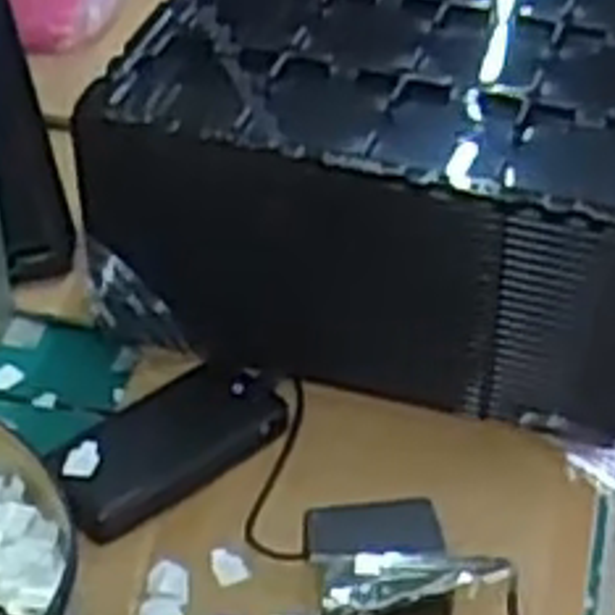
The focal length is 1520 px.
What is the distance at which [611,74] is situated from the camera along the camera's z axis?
1.011 meters

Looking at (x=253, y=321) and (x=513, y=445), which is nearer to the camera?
(x=513, y=445)

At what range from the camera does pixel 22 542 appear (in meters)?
0.891

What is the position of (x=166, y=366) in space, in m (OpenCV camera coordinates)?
(-0.095, 0.040, 1.035)

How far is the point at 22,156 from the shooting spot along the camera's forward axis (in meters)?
1.169

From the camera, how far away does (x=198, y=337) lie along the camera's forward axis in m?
1.083

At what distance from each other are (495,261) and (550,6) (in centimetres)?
22.1

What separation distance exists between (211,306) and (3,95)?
0.269m

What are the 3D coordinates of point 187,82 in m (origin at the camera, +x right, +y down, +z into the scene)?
(-0.077, -0.145, 0.996)

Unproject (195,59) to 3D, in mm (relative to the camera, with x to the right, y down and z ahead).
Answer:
(-74, -165, 1022)

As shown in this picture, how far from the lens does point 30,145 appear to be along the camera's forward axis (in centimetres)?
119.2

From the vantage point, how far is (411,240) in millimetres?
947

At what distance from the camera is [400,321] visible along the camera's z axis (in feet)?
3.377

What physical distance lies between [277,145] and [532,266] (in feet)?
0.571

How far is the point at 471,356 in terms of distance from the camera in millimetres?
1037

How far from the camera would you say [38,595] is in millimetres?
850

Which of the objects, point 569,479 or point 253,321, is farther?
point 253,321

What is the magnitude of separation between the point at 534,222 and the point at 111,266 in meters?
0.292

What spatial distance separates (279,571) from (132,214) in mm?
263

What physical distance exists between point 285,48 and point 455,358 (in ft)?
0.787
